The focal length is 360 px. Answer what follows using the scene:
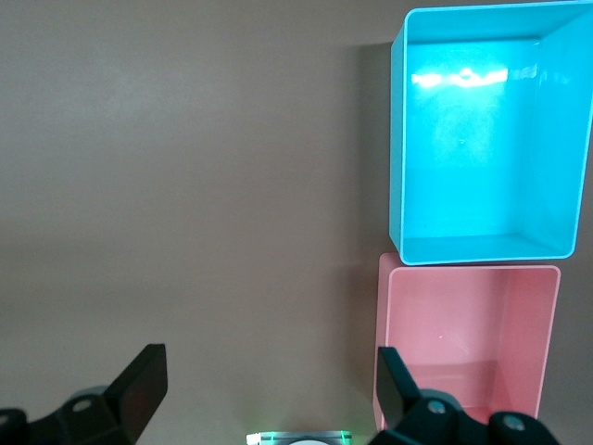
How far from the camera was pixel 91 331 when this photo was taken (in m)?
0.60

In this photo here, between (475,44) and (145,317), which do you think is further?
(145,317)

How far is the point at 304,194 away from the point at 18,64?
39.6cm

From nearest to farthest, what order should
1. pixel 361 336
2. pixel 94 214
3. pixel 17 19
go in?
pixel 17 19 → pixel 94 214 → pixel 361 336

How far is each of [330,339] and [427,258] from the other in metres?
0.24

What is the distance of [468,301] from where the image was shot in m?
0.57

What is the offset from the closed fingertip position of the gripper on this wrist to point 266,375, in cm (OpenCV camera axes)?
(-4.7, 21.2, 47.4)

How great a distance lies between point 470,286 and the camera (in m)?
0.57

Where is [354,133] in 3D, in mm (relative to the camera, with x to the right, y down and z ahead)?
(76, -122, 488)

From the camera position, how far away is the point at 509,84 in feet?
1.61

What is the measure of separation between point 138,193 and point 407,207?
38.9 cm

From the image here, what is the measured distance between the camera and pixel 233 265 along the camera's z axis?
560 mm

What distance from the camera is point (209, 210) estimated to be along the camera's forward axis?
1.714 ft

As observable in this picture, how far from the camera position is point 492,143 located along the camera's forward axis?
20.25 inches

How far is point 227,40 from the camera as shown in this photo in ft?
1.42

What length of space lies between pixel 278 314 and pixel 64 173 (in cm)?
38.1

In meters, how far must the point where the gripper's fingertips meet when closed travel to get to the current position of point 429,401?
0.08

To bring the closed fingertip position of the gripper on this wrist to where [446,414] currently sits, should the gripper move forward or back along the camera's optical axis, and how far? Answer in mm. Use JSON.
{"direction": "back", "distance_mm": 63}

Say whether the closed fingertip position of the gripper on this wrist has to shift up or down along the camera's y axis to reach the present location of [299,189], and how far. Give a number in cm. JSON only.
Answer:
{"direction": "up", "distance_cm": 10.9}

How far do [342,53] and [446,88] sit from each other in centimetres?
15.3

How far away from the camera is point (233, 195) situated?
514 mm

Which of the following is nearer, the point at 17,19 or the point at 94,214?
the point at 17,19

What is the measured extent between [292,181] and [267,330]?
10.39 inches

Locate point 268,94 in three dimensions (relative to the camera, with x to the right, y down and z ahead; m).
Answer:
(-0.039, -0.166, 0.457)

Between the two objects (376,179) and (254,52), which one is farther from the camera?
(376,179)

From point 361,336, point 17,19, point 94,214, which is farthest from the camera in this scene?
point 361,336

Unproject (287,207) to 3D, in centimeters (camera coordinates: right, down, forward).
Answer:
(-1.6, -2.4, 52.4)
